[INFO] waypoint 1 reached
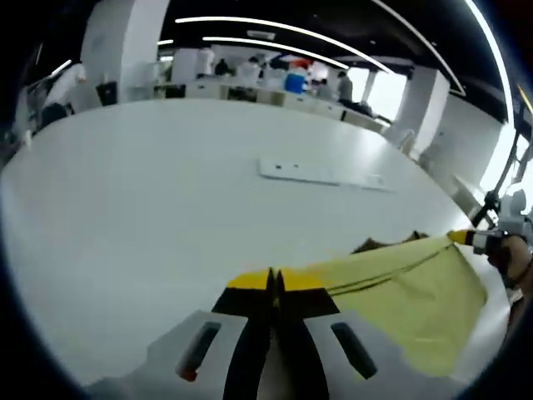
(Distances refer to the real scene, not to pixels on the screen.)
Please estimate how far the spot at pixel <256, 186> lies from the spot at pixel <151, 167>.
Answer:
158 millimeters
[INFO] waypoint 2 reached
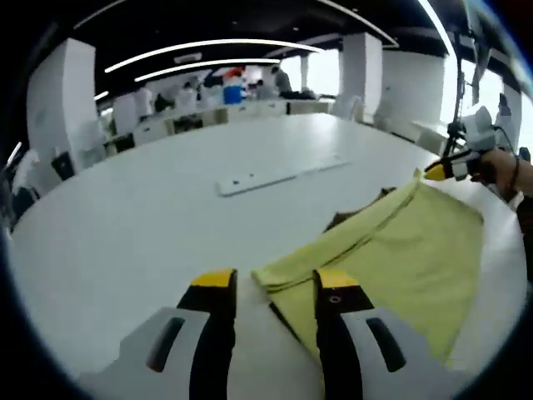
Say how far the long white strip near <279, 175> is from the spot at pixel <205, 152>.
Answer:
242 millimeters
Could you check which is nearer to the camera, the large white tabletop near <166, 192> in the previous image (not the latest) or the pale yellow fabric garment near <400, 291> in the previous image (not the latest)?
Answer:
the pale yellow fabric garment
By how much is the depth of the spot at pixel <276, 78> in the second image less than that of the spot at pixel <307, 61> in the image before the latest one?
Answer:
645 millimeters
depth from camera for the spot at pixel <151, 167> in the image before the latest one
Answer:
211 millimeters
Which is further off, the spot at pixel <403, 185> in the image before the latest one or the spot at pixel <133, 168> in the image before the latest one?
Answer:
the spot at pixel <403, 185> in the image before the latest one
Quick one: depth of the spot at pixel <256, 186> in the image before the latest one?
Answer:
225 millimeters
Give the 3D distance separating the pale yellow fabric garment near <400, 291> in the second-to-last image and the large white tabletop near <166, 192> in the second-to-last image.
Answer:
275 millimeters
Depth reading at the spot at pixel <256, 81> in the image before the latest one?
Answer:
1733 millimeters
